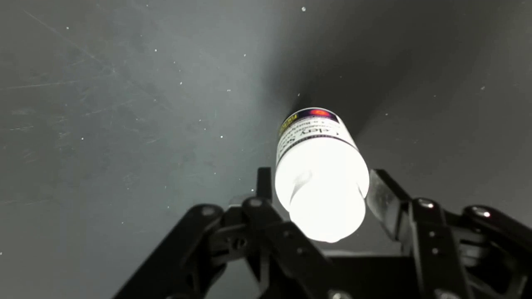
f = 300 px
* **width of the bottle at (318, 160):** 54 mm
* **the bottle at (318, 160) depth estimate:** 166 mm
